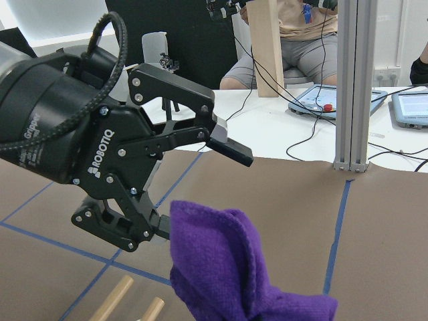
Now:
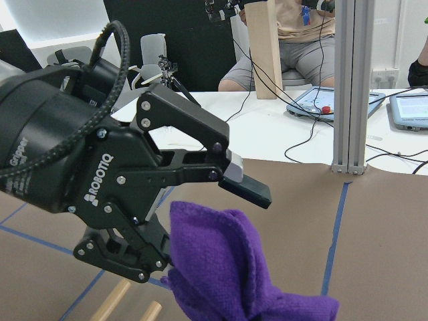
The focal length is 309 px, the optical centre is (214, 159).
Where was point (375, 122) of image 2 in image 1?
[377, 120]
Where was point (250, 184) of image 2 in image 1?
moved
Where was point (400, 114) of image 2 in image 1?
[403, 111]
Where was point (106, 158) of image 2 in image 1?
moved
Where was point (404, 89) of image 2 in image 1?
[406, 87]
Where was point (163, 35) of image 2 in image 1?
[164, 33]
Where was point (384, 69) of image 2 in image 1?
[386, 67]
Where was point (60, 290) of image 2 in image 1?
[62, 287]
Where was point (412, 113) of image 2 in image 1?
[415, 111]
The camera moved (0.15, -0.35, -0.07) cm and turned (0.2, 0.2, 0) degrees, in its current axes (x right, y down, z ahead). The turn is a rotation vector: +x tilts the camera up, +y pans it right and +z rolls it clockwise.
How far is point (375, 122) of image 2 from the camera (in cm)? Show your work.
Match in image 1: (377, 120)
Lens distortion: small
Without the rotation = (377, 120) rotated by (-0.2, -0.2, 0) degrees = (376, 121)
Shift in x = 376 - 375 = 1 px, too small to triangulate
Estimated depth ~ 103.7 cm
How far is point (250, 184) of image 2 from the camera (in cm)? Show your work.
Match in image 1: it moved, so can't triangulate
Estimated depth ~ 21.4 cm
